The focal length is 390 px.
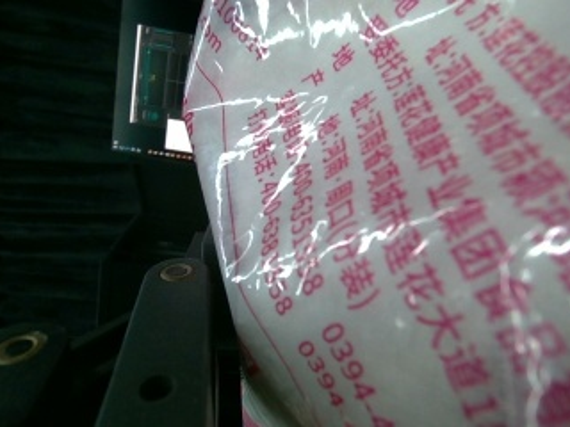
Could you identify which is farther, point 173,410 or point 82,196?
point 82,196

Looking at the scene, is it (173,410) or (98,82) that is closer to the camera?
(173,410)

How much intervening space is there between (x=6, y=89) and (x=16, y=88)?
0.071 metres

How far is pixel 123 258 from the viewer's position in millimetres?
1988

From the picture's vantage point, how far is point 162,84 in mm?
2114

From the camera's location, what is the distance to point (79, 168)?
108.03 inches

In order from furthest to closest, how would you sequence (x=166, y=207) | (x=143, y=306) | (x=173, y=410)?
(x=166, y=207) > (x=143, y=306) > (x=173, y=410)

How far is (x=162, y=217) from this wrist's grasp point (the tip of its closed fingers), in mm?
2450

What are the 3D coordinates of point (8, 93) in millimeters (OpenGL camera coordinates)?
(-1886, 819, -2629)

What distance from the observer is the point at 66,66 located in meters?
2.626

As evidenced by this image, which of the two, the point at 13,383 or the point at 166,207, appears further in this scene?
the point at 166,207

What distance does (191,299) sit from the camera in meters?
0.078

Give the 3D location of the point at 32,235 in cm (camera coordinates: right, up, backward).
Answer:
(-183.6, -16.2, -281.5)

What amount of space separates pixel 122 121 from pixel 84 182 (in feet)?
2.833

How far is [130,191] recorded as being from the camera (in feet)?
9.179

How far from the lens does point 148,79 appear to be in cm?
210.5

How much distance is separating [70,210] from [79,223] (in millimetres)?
107

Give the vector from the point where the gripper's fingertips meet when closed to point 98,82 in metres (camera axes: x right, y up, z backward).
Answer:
(-1.288, 0.901, -2.541)

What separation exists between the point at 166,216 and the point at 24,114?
1293 mm

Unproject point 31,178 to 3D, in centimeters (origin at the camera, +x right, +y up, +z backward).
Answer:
(-179.6, 24.6, -273.5)

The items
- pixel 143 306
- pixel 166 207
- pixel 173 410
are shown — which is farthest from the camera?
pixel 166 207

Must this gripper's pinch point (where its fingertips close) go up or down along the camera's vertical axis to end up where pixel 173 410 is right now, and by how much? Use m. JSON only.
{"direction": "down", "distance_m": 0.025}

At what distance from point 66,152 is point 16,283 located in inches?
42.34

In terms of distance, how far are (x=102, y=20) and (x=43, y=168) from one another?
1097 millimetres

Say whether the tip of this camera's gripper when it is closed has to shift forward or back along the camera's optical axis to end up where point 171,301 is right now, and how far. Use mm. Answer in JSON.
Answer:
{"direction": "back", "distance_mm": 34}

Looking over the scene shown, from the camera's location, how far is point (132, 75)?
2.104m

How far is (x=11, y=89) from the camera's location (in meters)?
2.626
